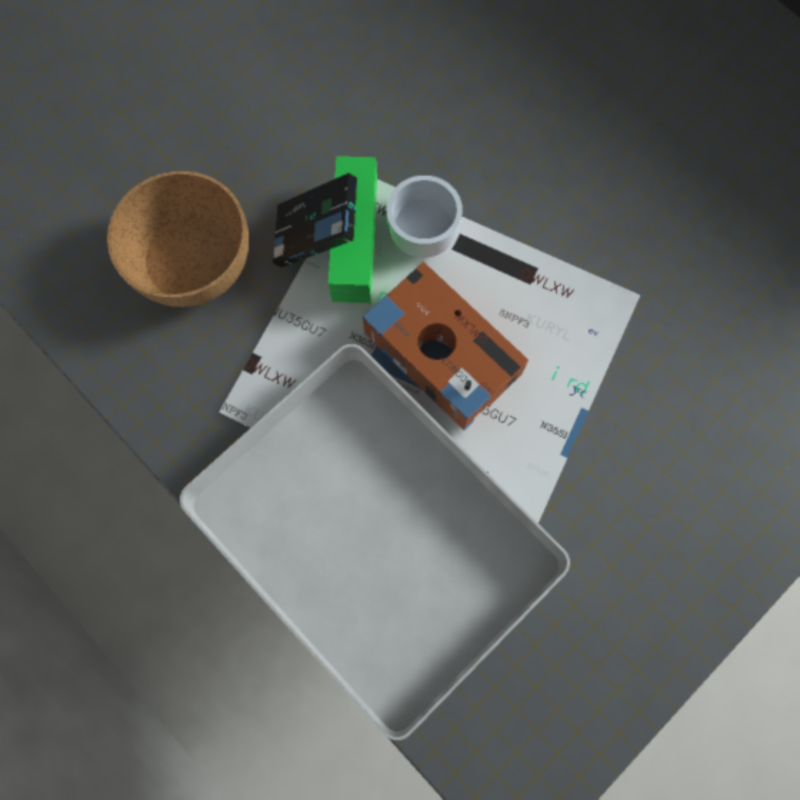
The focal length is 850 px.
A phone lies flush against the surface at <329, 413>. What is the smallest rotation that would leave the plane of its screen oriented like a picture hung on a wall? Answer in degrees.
90
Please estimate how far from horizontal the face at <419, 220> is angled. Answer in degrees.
0
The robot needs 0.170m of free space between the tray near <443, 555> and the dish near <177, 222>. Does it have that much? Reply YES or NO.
NO
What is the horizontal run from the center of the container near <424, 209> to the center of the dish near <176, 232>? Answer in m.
0.188
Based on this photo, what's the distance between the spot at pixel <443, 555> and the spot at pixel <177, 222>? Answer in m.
0.340
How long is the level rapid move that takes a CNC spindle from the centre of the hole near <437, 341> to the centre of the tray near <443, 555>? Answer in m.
0.145
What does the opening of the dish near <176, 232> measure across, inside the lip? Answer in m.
0.099
